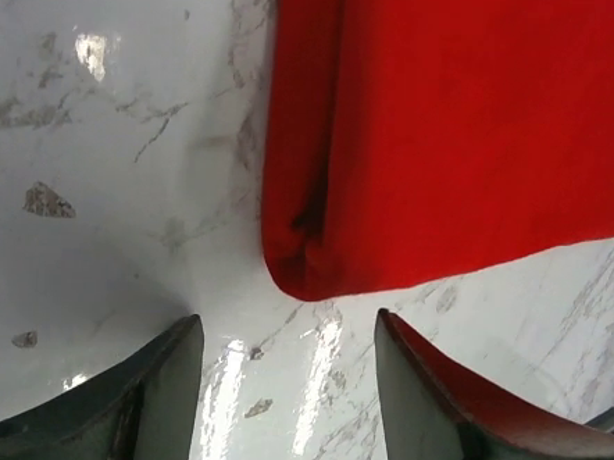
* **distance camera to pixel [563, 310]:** 31.8 cm
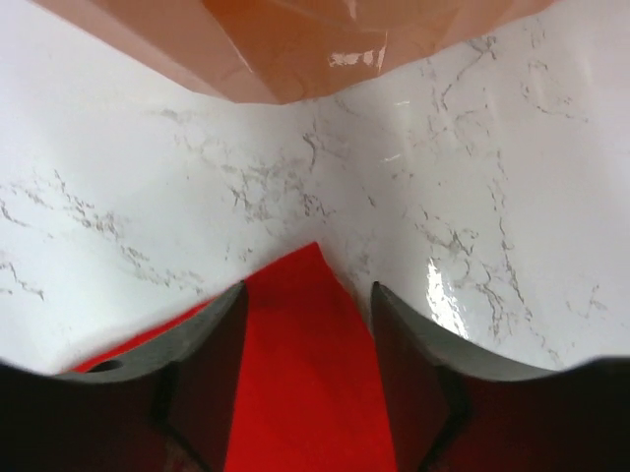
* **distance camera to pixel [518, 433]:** 4.6 cm
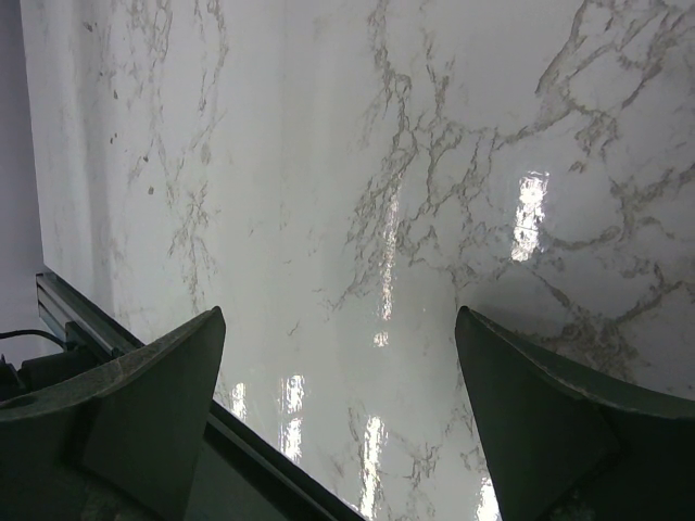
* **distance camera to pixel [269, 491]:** 26.0 cm
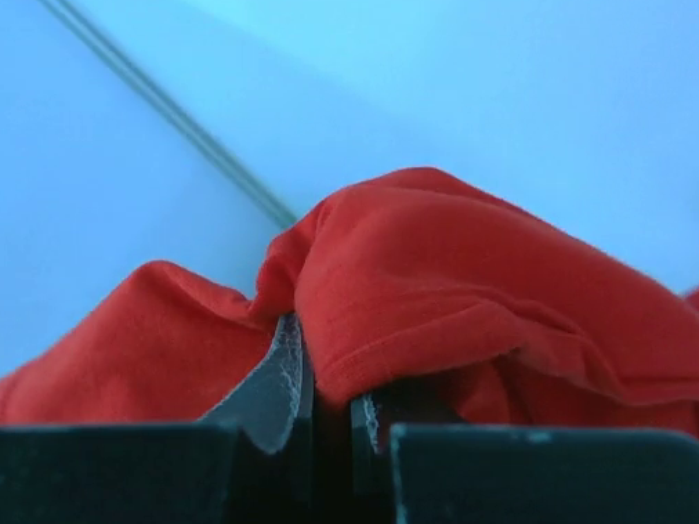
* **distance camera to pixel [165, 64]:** 80.5 cm
